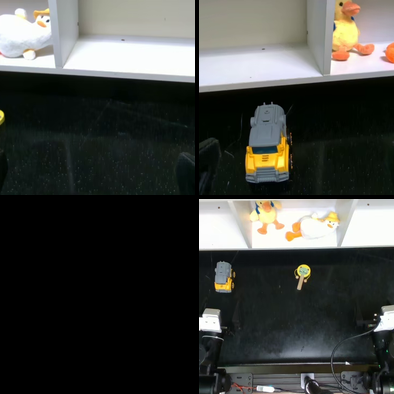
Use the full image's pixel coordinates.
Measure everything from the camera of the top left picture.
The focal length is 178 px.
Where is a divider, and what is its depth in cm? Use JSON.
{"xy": [64, 32], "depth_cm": 31.6}
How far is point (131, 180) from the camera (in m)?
0.24
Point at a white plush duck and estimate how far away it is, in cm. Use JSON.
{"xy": [19, 35], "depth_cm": 30.7}
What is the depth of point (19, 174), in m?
0.25
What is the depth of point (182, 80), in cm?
29.8
